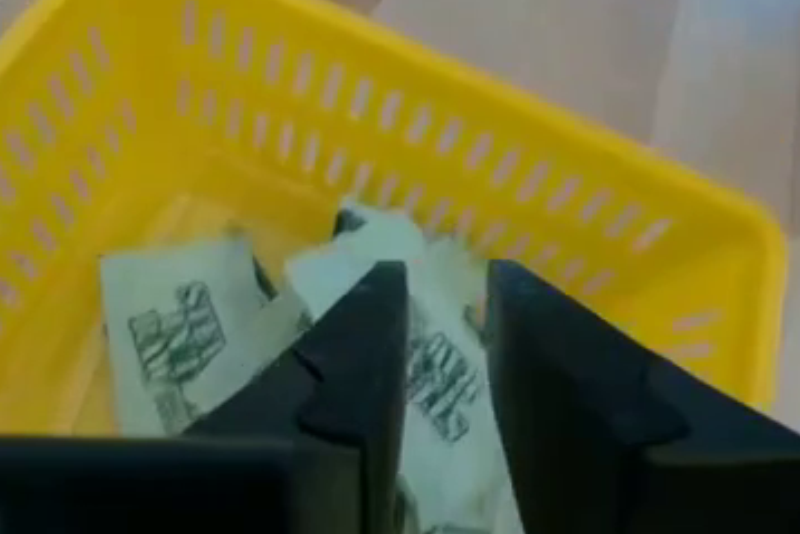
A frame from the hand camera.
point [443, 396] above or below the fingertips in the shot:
below
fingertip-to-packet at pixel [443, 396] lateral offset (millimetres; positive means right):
7
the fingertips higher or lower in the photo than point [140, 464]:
higher
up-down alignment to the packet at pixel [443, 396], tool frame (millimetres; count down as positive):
37
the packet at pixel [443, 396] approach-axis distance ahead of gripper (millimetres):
23
